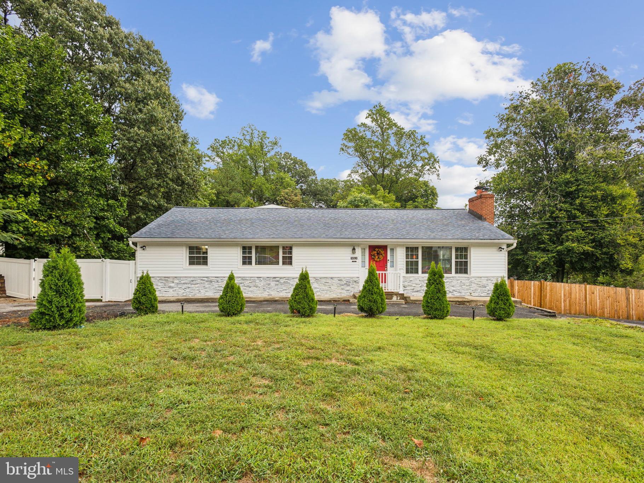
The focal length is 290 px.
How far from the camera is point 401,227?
13414 millimetres

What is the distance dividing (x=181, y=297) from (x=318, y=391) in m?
10.1

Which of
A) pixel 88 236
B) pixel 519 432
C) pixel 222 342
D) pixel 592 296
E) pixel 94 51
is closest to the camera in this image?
pixel 519 432

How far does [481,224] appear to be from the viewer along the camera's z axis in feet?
44.5

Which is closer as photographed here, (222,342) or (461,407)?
(461,407)

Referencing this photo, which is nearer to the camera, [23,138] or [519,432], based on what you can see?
[519,432]

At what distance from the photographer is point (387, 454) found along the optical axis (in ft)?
7.73

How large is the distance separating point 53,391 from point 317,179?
119 ft

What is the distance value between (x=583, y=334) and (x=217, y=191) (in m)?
27.3

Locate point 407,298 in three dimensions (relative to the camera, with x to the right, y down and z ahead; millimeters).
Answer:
(3488, 2349, 11750)

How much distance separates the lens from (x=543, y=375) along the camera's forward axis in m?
4.04

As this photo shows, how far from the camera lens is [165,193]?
17.3 metres

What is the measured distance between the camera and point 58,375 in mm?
3705

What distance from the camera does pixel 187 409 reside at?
296 centimetres

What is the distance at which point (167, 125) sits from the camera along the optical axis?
53.1ft

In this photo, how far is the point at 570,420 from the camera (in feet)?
9.44

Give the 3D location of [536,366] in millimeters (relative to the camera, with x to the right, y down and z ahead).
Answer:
(3319, 1929, 4441)

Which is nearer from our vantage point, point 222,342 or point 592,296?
point 222,342

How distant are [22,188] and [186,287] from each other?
711 centimetres

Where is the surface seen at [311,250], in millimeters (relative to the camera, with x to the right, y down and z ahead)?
(-470, 385, 12477)

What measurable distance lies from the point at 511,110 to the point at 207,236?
21967 mm

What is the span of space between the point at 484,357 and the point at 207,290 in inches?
411

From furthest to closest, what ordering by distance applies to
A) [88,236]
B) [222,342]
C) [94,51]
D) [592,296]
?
[94,51], [88,236], [592,296], [222,342]
